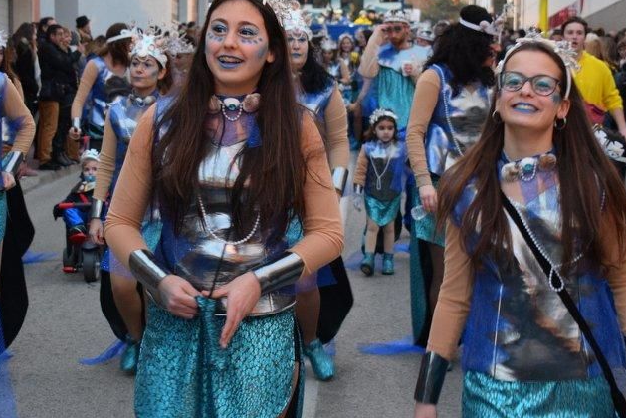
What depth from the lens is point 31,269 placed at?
10.8 metres

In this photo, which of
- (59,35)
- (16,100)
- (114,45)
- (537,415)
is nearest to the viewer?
(537,415)

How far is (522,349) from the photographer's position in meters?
3.13

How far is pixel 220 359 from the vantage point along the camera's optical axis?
10.3 ft

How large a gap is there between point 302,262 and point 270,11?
0.77 metres

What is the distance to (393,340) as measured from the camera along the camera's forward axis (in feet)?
25.7

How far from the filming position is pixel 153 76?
7.28 metres

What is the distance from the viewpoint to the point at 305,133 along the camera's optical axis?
3.41 meters

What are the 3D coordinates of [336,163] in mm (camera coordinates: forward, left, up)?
(6468, -127, 242)

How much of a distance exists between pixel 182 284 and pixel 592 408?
1112 mm

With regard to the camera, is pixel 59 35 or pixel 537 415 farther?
pixel 59 35

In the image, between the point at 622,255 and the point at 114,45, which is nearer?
the point at 622,255

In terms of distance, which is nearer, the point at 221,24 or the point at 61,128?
the point at 221,24

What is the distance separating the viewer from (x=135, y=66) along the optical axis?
285 inches

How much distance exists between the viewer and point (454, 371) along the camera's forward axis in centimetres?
710

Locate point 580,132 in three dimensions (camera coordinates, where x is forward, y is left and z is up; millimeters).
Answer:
(3403, -748, 213)

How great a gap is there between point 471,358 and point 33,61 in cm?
1556

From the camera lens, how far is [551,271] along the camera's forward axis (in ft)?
10.4

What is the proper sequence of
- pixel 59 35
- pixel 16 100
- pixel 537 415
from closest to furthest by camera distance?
pixel 537 415, pixel 16 100, pixel 59 35

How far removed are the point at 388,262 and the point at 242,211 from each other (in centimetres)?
742

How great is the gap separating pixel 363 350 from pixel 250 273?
4534 mm

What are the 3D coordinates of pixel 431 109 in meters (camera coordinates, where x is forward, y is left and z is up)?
(6.69, -0.65, 0.55)

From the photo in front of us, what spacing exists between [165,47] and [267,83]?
422 cm
